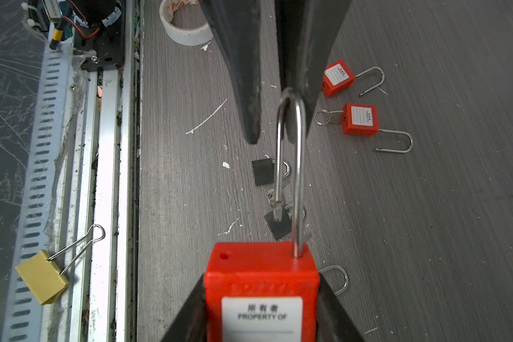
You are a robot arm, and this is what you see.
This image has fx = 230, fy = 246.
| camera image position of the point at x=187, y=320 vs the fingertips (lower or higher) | lower |
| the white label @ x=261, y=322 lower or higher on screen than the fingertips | lower |
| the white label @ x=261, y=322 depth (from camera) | 7.8 centimeters |
